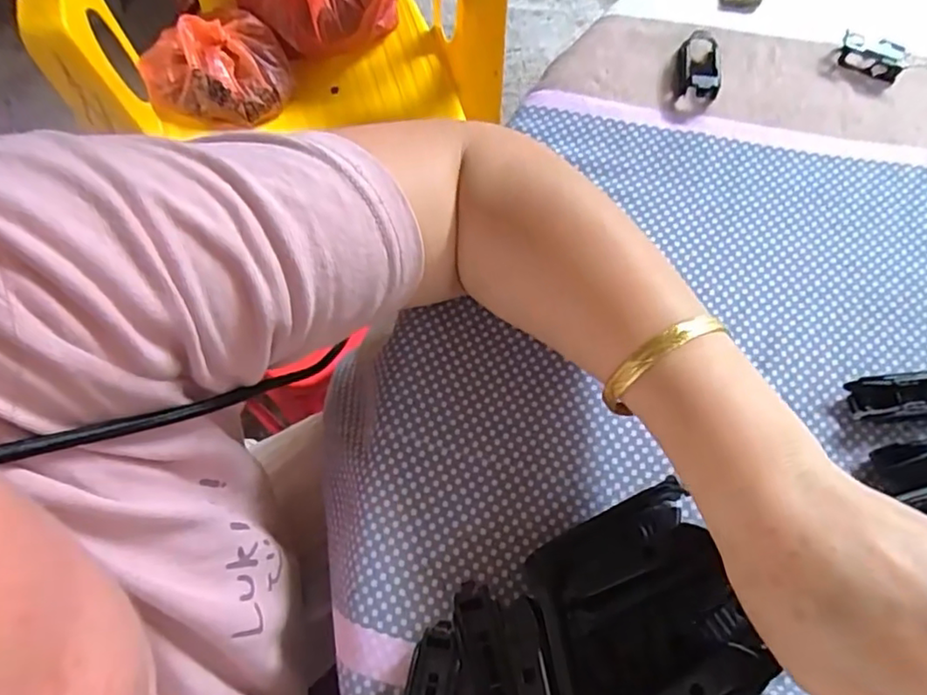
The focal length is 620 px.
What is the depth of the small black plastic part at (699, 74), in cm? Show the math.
Opposite edges: (697, 30), (697, 109)
True size ≈ 4.7 cm
Apparent size = 109 - 30 = 79 px
Distance from the camera = focal length · true size / apparent size = 620 · 4.7 / 79 = 36.9 cm
